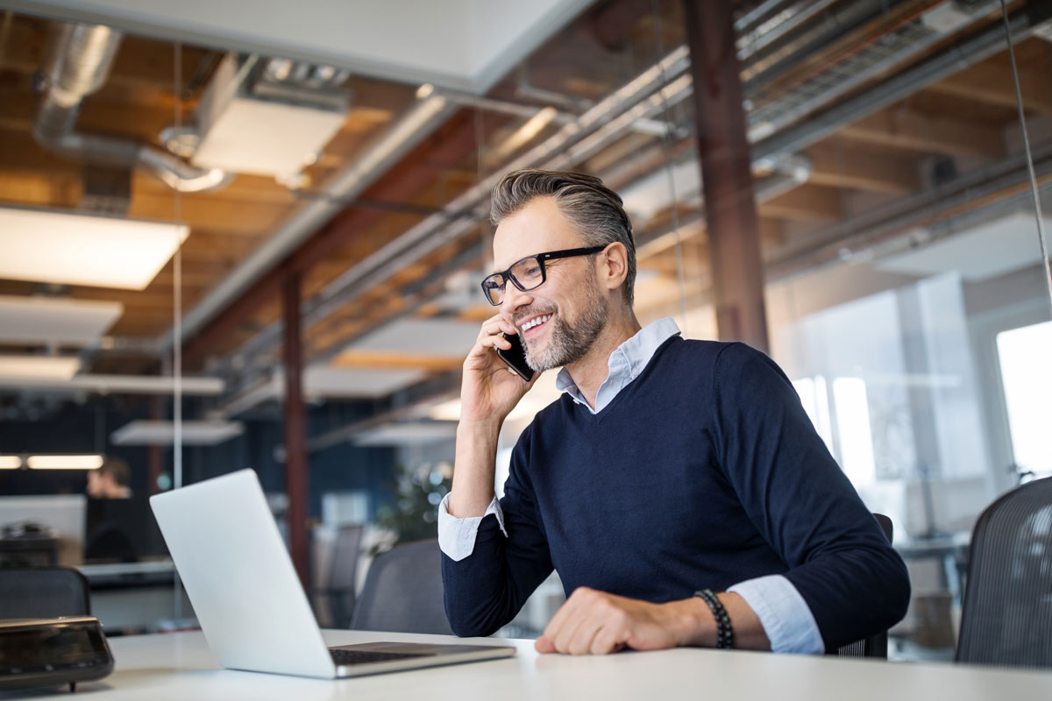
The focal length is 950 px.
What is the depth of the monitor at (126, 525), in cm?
418.4
